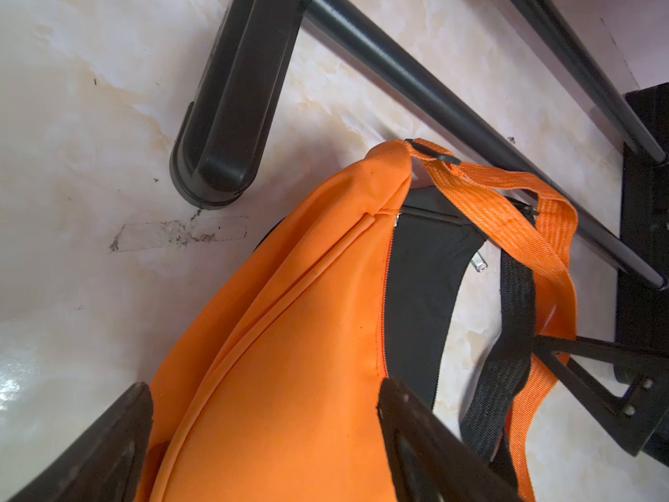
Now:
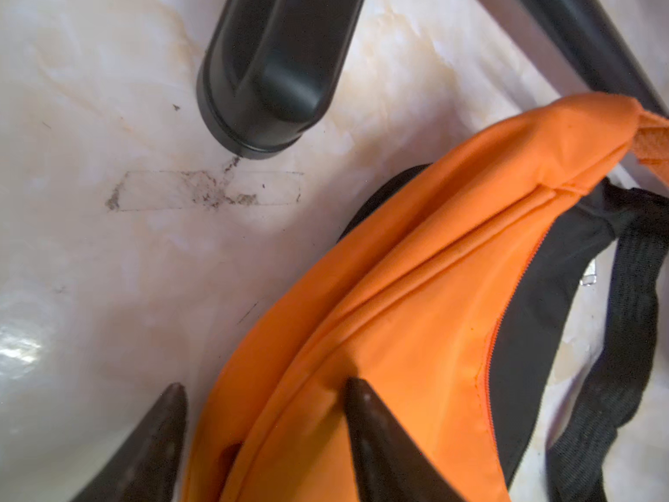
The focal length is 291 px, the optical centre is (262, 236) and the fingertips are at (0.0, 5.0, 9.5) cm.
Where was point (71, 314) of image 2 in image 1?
[86, 323]
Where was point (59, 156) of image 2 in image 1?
[78, 218]
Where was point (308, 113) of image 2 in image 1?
[238, 184]
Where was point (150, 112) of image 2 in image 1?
[138, 185]
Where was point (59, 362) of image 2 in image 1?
[78, 357]
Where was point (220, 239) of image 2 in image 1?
[189, 267]
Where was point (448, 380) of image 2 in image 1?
[349, 372]
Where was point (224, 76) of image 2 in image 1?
[185, 165]
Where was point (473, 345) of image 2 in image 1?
[367, 341]
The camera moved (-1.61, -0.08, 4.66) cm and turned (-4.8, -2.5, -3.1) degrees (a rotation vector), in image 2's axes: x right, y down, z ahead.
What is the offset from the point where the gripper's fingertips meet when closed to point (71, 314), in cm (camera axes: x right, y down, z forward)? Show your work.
Same point in image 1: (86, 323)
Lens distortion: small
With the camera's turn undone = (86, 323) rotated by (4.8, 2.5, 3.1) degrees = (103, 286)
Parallax in x = 103 − 71 = 32 px
Pixels from centre = 103 − 262 = -159 px
Depth = (focal length × move right − pixels from centre × move ahead) / parallax = (291 × (-1.61) − (-159) × 4.66) / 32 = (-468.51 − (-740.94)) / 32 = 272.43 / 32 = 8.5 cm
Right of the camera ≈ -5.6 cm
Down from the camera ≈ 2.1 cm
Offset = (right, down, depth) − fingertips = (-5.6, 2.1, 8.5) − (0.0, 5.0, 9.5) = (-5.6, -2.9, -1.0) cm
Would the fingertips close on that exact spot? no
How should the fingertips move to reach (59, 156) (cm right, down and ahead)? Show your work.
Same point in image 1: (78, 218)
Lens distortion: small
With the camera's turn undone = (78, 218) rotated by (4.8, 2.5, 3.1) degrees = (95, 185)
Parallax in x = 95 − 59 = 36 px
Pixels from centre = 95 − 262 = -167 px
Depth = (focal length × move right − pixels from centre × move ahead) / parallax = (291 × (-1.61) − (-167) × 4.66) / 36 = (-468.51 − (-778.22)) / 36 = 309.71 / 36 = 8.6 cm
Right of the camera ≈ -6.0 cm
Down from the camera ≈ -2.2 cm
Offset = (right, down, depth) − fingertips = (-6.0, -2.2, 8.6) − (0.0, 5.0, 9.5) = (-6.0, -7.2, -0.9) cm
Would the fingertips close on that exact spot? no
